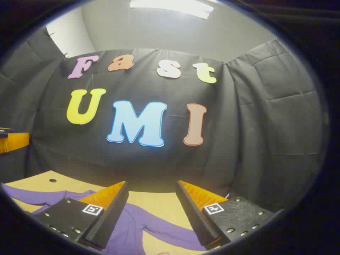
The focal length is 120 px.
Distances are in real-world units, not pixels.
**Question:** How much distance lies between pixel x=101, y=92 and pixel x=134, y=146, point to point?
**Answer:** about 49.4 cm

**Question:** For this image, determine the depth of pixel x=134, y=146.
**Answer:** about 62.2 cm

**Question:** As seen in the photo, which lies farther from the camera: pixel x=184, y=139 or pixel x=171, y=67?
**Answer:** pixel x=171, y=67

**Question:** Where along the depth axis is pixel x=101, y=92, counting from the camera?
**Answer:** about 66.0 cm

**Question:** Pixel x=124, y=80 is how far from the camera?
**Answer:** about 72.1 cm

**Question:** Quick one: depth of pixel x=153, y=180?
**Answer:** about 61.3 cm

**Question:** How far would I have to move to get from pixel x=153, y=180 to pixel x=124, y=80 in a straight line?
**Answer:** about 80.8 cm

